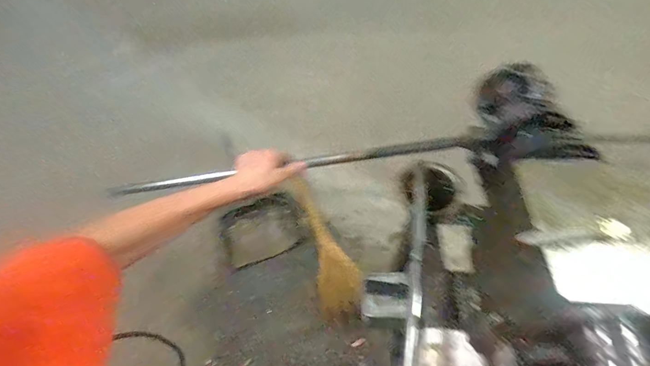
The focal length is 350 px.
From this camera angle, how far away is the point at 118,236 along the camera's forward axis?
1.302 ft

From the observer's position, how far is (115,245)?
0.40 metres

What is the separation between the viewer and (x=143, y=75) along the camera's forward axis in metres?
0.52

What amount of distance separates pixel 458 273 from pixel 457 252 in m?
0.04

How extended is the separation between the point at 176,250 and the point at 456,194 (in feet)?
1.79

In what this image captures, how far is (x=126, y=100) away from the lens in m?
0.58

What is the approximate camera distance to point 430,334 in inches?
24.26

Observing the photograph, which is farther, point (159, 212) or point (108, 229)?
point (159, 212)

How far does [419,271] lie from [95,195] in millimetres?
621

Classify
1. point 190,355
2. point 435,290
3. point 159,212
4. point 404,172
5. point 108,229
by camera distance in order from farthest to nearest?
1. point 404,172
2. point 435,290
3. point 190,355
4. point 159,212
5. point 108,229

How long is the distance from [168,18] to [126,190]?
29.9 cm

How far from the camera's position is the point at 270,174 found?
543 mm

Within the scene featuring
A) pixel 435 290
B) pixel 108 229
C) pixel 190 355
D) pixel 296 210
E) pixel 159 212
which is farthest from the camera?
pixel 435 290

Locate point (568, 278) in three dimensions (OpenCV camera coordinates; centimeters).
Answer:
(24.5, 9.7, 35.9)

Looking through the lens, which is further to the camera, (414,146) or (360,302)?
(360,302)

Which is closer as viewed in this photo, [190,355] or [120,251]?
[120,251]

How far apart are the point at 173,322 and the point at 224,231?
14.4 centimetres

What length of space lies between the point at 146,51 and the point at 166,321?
367 millimetres

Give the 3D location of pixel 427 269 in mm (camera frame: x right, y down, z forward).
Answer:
(203, 174, 702)

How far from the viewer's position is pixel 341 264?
0.68 meters

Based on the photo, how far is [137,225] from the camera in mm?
415

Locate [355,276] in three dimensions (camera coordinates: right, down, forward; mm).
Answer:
(61, 186, 694)

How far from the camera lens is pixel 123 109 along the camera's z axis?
599mm
